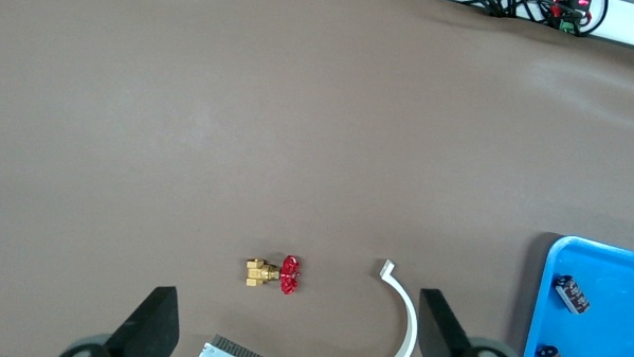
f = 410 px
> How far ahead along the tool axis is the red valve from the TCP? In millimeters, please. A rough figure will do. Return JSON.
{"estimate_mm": 387}
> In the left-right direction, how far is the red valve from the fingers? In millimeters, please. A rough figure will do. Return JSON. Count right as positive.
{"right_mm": -35}
